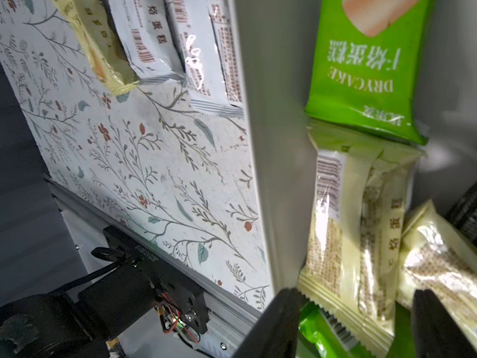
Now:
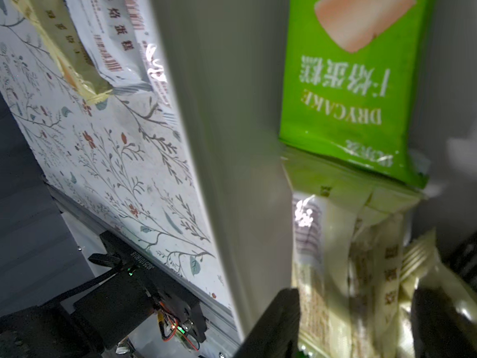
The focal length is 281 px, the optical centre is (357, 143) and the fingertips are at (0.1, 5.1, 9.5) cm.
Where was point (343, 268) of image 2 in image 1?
[356, 211]
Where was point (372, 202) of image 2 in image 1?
[383, 156]
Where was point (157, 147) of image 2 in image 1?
[176, 136]
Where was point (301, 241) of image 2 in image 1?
[321, 193]
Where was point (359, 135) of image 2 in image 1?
[375, 101]
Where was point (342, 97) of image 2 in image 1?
[361, 72]
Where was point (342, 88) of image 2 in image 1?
[362, 65]
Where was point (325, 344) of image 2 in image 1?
[336, 287]
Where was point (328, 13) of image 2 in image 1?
[352, 7]
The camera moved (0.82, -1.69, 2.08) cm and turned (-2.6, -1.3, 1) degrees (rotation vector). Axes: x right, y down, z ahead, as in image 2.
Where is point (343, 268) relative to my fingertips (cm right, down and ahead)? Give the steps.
Same point in image 1: (356, 211)
Lens distortion: small
With the camera's turn undone = (356, 211) rotated by (2.6, 1.3, -1) degrees = (363, 198)
Shift in y = 198 - 268 = -70 px
Pixels from centre = 198 - 143 = 55 px
Depth = (focal length × move down - pixels from centre × move ahead) / shift = (281 × (-1.69) - 55 × 2.08) / (-70) = (-474.89 - 114.4) / (-70) = -589.29 / (-70) = 8.4 cm
Right of the camera ≈ -0.4 cm
Down from the camera ≈ 3.5 cm
From the fingertips = (right, down, depth) - fingertips = (-0.4, 3.5, 8.4) - (0.1, 5.1, 9.5) = (-0.5, -1.6, -1.1) cm
Between the fingers? no
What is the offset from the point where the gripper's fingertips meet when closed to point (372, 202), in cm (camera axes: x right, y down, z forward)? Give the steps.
Same point in image 1: (383, 156)
Lens distortion: small
With the camera's turn undone = (383, 156) rotated by (2.6, 1.3, -1) degrees = (390, 143)
Shift in y = 143 - 202 = -59 px
Pixels from centre = 143 - 143 = 0 px
Depth = (focal length × move down - pixels from centre × move ahead) / shift = (281 × (-1.69) - 0 × 2.08) / (-59) = (-474.89 - 0) / (-59) = -474.89 / (-59) = 8.0 cm
Right of the camera = (x - centre x) × depth / focal length = (372 - 357) × 8.0 / 281 = 0.4 cm
Down from the camera = (y - centre y) × depth / focal length = (202 - 143) × 8.0 / 281 = 1.7 cm
From the fingertips = (right, down, depth) - fingertips = (0.4, 1.7, 8.0) - (0.1, 5.1, 9.5) = (0.3, -3.4, -1.5) cm
Between the fingers? no
